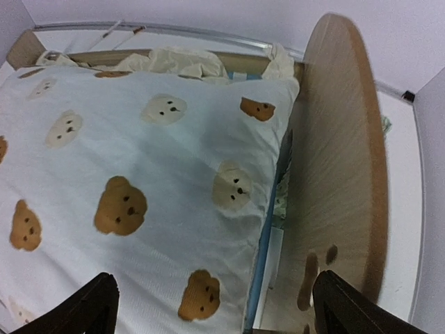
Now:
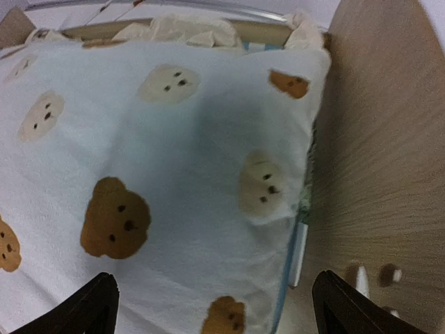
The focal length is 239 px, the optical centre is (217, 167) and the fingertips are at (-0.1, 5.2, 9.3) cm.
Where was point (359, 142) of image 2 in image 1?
[318, 153]
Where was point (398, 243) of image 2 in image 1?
[337, 228]
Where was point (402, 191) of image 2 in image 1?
[341, 186]
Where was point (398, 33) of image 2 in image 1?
[343, 63]
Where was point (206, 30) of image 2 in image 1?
[196, 62]
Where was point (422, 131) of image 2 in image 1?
[351, 140]
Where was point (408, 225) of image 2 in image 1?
[344, 212]
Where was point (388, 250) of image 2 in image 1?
[332, 234]
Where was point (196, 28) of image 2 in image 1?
[188, 59]
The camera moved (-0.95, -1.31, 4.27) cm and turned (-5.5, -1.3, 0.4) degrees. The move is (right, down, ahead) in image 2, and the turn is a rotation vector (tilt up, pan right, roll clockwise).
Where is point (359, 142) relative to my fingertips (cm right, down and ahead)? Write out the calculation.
Same point in image 1: (318, 153)
Lens distortion: too large to triangulate
Depth by eye ≈ 15.0 cm
Right of the camera ≈ 10.1 cm
Down from the camera ≈ -1.8 cm
Offset = (right, down, depth) − fingertips = (10.1, -1.8, 15.0) − (-0.1, 5.2, 9.3) = (10.2, -7.0, 5.7) cm
Is that point where the fingertips would close? no
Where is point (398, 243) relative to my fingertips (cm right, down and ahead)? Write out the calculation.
Same point in image 1: (337, 228)
Lens distortion: too large to triangulate
Depth by eye ≈ 8.8 cm
Right of the camera ≈ 8.7 cm
Down from the camera ≈ 3.7 cm
Offset = (right, down, depth) − fingertips = (8.7, 3.7, 8.8) − (-0.1, 5.2, 9.3) = (8.8, -1.5, -0.5) cm
Is that point where the fingertips would close? no
